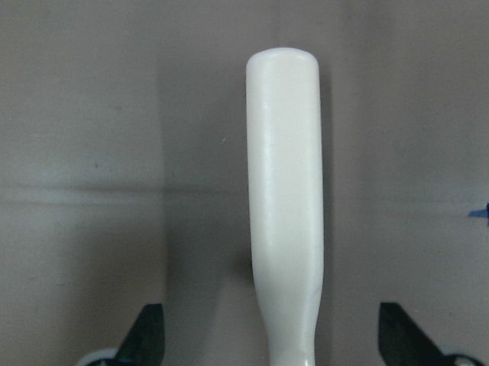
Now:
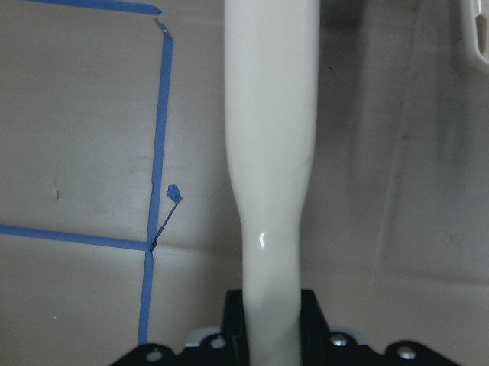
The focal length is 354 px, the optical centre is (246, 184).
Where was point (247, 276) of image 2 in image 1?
moved
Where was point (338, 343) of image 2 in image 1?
on the gripper
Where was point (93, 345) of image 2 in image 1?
out of view
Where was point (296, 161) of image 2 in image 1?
moved
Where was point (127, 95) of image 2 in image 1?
out of view
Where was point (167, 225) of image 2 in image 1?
out of view
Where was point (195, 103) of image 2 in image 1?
out of view
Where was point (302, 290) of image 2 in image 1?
on the gripper
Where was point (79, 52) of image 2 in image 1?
out of view
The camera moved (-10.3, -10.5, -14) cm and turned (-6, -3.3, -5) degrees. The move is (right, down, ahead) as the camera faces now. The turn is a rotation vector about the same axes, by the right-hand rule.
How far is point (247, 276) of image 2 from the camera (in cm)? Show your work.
In image 1: it moved, so can't triangulate
Depth by eye: about 14.3 cm
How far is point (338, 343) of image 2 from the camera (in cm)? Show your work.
In image 1: it moves with the camera, so can't triangulate
Depth by eye: about 11.1 cm
